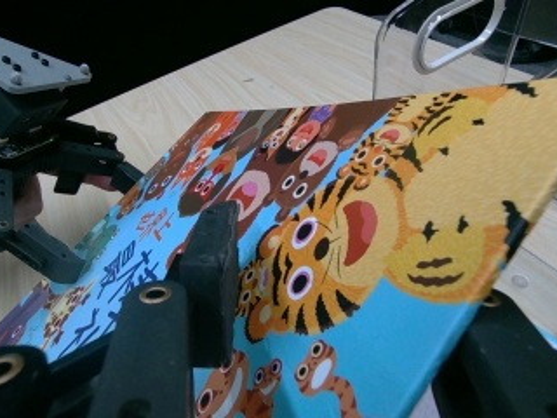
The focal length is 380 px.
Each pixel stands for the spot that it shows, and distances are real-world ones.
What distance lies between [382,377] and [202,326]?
0.123 feet

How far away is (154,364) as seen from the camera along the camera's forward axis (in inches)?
2.09

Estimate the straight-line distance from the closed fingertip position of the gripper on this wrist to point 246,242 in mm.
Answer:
25

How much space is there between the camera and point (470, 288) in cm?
6.1

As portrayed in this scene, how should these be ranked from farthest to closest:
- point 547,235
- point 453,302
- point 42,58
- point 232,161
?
point 547,235, point 42,58, point 232,161, point 453,302

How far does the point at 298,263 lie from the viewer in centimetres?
9.3

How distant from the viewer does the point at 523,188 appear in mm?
64

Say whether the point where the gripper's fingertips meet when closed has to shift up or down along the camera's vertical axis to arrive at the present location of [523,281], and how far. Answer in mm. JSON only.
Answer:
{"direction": "down", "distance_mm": 40}

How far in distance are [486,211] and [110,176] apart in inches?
11.01

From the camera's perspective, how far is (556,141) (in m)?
0.07

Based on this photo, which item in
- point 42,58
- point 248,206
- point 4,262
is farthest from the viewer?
point 4,262

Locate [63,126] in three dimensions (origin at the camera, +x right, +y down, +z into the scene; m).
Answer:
(-0.158, -0.061, 0.270)

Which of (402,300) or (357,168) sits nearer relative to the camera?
(402,300)

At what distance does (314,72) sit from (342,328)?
1.465ft

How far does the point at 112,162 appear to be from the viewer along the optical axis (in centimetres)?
28.4

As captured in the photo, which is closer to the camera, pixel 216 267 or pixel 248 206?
pixel 216 267

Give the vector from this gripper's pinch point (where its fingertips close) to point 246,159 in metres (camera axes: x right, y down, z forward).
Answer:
(-0.020, -0.031, 0.072)

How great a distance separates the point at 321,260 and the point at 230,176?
0.10 m

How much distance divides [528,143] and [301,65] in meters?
0.46

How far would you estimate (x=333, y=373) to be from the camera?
6.9 centimetres

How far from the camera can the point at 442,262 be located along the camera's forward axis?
67 millimetres

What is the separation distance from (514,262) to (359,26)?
0.41 meters

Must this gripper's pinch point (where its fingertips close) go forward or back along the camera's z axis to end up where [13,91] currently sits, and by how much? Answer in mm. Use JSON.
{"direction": "forward", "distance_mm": 93}

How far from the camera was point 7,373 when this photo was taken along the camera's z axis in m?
0.05

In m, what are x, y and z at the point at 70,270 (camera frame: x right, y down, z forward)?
(-0.120, 0.036, 0.213)

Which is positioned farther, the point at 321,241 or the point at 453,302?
the point at 321,241

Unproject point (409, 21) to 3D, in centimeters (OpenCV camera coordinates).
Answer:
(7.8, -11.1, 22.6)
